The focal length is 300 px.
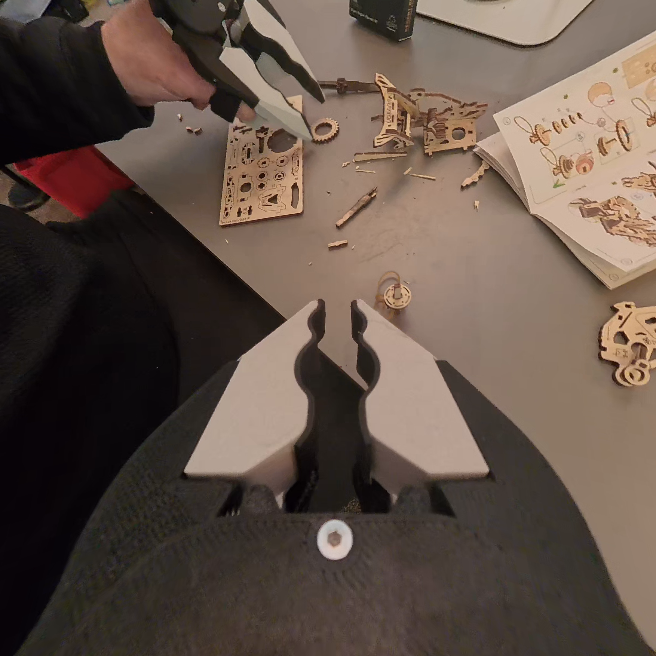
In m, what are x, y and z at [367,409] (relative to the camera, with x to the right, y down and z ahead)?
(0.010, 0.021, 0.077)

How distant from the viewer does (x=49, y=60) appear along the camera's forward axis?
0.274 meters

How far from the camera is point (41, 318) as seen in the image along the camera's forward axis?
19.9cm

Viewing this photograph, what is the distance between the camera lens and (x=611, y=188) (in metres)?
0.240

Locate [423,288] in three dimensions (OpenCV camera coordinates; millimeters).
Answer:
(82, -34, 253)

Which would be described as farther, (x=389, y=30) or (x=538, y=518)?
(x=389, y=30)

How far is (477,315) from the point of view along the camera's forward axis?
0.772ft

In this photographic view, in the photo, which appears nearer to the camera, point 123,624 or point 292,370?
point 123,624

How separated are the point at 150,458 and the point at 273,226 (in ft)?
0.909

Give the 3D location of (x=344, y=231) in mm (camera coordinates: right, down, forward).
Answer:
(17, -92, 290)

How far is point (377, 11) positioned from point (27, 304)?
466 mm

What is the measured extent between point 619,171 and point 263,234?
31.8cm

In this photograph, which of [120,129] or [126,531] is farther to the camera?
[120,129]

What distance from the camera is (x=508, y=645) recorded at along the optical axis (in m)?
0.038

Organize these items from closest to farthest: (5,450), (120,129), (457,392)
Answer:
(457,392) < (5,450) < (120,129)

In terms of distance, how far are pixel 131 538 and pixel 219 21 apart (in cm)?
35.5

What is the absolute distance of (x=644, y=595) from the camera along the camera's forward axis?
0.161 metres

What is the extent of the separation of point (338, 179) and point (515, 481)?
31.4cm

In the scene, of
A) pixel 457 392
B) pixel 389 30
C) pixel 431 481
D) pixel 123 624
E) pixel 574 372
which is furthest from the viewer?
pixel 389 30

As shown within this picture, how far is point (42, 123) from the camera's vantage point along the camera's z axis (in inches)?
12.06

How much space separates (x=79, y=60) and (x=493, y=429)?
1.377ft

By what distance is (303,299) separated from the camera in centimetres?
27.4

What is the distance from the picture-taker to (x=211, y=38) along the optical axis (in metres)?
0.255
